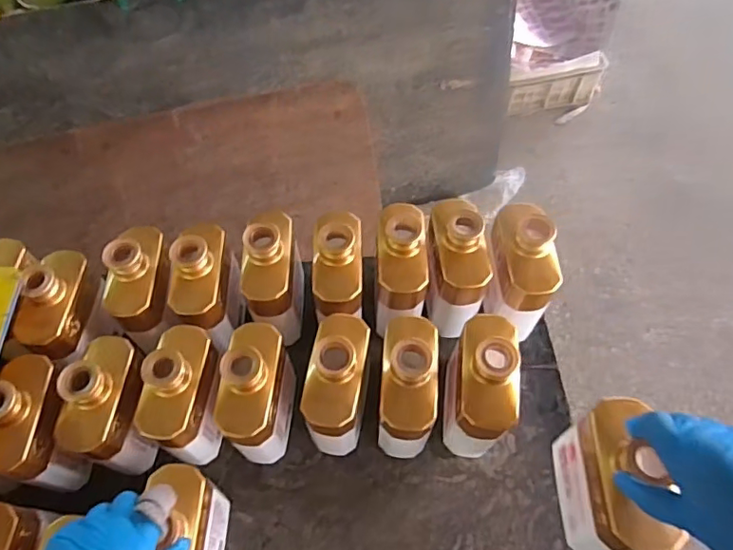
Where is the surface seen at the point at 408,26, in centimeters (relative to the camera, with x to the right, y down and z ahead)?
(9.0, -55.4, 119.3)

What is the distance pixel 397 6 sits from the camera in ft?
3.815

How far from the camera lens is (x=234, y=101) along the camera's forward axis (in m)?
1.175

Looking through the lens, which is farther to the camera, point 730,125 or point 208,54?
point 730,125

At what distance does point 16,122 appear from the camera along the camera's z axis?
1.094 meters

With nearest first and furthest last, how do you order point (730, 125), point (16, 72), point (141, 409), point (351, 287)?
point (141, 409) → point (351, 287) → point (16, 72) → point (730, 125)

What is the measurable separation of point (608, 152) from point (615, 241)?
0.318m

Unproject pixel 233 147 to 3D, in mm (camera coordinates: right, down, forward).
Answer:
(-310, -294, 1212)

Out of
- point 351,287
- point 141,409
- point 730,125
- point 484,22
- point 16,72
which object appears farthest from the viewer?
point 730,125

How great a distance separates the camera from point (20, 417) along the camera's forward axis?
0.489 m

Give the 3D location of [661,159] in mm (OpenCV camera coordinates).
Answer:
(920, -366, 1746)

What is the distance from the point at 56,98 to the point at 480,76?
96.3 centimetres

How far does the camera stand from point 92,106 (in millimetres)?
1119

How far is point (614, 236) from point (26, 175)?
5.077 ft

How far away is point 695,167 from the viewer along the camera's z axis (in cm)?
173.2

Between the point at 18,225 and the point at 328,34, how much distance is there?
2.674 ft

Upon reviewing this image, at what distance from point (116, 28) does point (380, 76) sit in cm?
57.4

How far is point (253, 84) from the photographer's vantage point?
1.173 meters

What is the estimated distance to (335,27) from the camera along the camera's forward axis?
1.150 meters

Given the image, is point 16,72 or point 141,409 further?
point 16,72

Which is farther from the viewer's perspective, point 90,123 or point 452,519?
point 90,123

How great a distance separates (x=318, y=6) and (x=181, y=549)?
1.056 m

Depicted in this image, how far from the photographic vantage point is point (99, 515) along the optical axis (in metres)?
0.395
